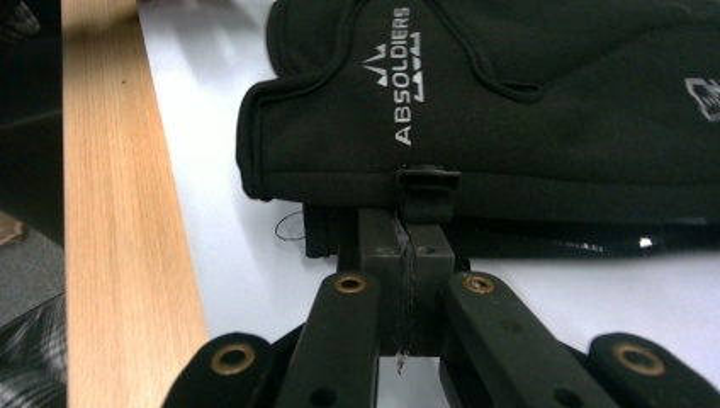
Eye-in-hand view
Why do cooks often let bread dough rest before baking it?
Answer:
Resting gives the yeast time to make gas, so the dough rises and the bread turns out lighter.
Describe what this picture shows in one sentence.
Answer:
A dark robot gripper is holding a strap on a black fabric item with white lettering, which lies on a white surface next to a light wood edge.
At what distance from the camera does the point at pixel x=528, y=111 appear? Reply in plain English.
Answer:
Somewhere near 4.1 inches.
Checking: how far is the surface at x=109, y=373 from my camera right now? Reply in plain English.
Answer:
I'd estimate 4.8 inches.
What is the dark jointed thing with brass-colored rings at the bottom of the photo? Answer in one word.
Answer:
Gripper
